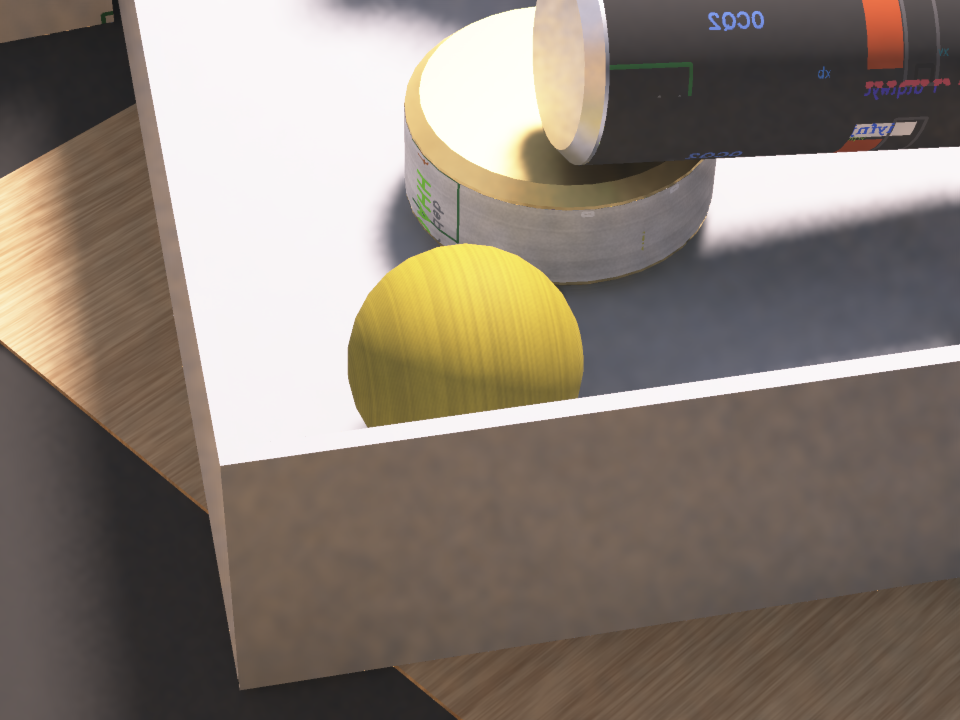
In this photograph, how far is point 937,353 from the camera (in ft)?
1.71

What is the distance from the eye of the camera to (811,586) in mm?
566

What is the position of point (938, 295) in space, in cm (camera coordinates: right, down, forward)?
(12.2, -1.7, 64.1)

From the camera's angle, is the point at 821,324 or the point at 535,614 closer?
the point at 535,614

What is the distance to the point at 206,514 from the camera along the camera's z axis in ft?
1.93

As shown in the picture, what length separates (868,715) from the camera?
54.6cm

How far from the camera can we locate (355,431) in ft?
1.65

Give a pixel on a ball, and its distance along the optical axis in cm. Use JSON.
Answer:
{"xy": [462, 338], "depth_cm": 55.3}

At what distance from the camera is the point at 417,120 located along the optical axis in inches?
25.11

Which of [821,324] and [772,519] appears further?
[821,324]

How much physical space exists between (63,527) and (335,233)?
12.0 centimetres

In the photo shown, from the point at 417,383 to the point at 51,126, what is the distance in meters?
0.19

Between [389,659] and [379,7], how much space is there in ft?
0.82

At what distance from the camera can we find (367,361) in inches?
22.18

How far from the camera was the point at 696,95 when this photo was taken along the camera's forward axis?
0.59m

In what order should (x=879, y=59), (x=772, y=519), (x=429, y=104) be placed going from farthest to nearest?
(x=429, y=104) → (x=879, y=59) → (x=772, y=519)

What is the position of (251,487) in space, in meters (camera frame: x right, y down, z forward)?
(-0.048, 0.027, 0.502)

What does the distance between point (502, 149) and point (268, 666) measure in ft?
0.52
